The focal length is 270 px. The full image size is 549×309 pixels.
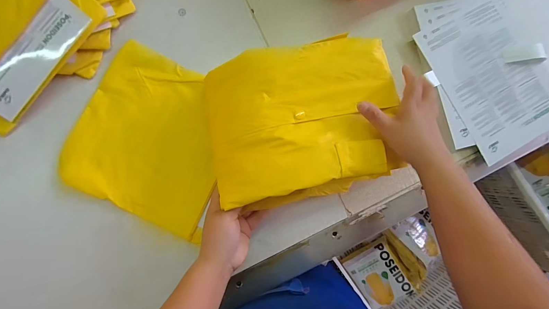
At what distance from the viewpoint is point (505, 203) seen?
3.983 feet

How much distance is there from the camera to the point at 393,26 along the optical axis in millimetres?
519

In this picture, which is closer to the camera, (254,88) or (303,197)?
(254,88)

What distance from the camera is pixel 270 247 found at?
18.35 inches

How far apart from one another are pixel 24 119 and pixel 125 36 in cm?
21.4

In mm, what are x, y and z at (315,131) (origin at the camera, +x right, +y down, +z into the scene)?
(55, -31, 360)

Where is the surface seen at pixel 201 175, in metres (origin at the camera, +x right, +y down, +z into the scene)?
(-0.125, 0.036, 0.457)

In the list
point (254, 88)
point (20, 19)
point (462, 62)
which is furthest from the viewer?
point (462, 62)

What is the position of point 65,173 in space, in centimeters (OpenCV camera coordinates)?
(-34.0, 3.1, 43.3)

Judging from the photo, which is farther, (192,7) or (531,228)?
(531,228)

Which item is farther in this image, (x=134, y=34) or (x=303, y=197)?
(x=134, y=34)

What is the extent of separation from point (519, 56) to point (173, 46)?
0.662 m

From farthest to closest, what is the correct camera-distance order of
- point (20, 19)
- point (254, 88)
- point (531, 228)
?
1. point (531, 228)
2. point (20, 19)
3. point (254, 88)

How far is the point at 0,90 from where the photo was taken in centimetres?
41.7

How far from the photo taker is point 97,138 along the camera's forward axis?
1.448 feet

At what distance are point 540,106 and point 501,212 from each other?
3.184ft

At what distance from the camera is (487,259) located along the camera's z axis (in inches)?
11.25

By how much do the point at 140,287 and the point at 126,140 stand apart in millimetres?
244

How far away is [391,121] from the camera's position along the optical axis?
1.130 feet

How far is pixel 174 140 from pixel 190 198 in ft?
0.342

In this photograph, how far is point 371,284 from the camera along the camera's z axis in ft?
4.164

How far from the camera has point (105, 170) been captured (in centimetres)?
43.9

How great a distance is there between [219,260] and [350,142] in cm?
23.1
